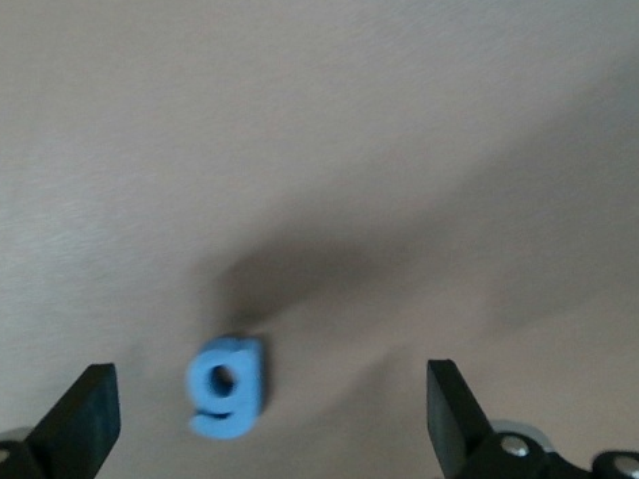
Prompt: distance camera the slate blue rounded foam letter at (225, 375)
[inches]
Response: 7.3 in

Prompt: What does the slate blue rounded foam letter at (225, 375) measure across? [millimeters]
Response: 25 mm

